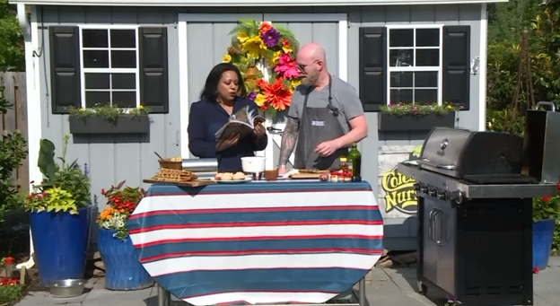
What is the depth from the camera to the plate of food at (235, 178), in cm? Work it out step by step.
Edges: (214, 178), (252, 177)
True size across the view ~ 23.2 cm
Apparent size = sqrt((252 - 214)**2 + (178 - 177)**2) = 38 px
Focal length ~ 740 px
Distance = focal length * true size / apparent size = 740 * 23.2 / 38 = 451.8 cm
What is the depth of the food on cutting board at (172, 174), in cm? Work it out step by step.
Edges: (154, 175), (197, 178)
True size across the view ~ 26.2 cm
Apparent size = sqrt((197 - 154)**2 + (178 - 175)**2) = 43 px
Distance = focal length * true size / apparent size = 740 * 26.2 / 43 = 450.9 cm
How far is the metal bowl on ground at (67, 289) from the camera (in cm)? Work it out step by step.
Edges: (49, 288), (84, 287)
True size across the view ~ 27.3 cm
Apparent size = sqrt((84 - 49)**2 + (288 - 287)**2) = 35 px
Distance = focal length * true size / apparent size = 740 * 27.3 / 35 = 577.2 cm
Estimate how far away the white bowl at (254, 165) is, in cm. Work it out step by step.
Edges: (241, 164), (264, 164)
True size across the view ~ 14.7 cm
Apparent size = 264 - 241 = 23 px
Distance = focal length * true size / apparent size = 740 * 14.7 / 23 = 473.0 cm
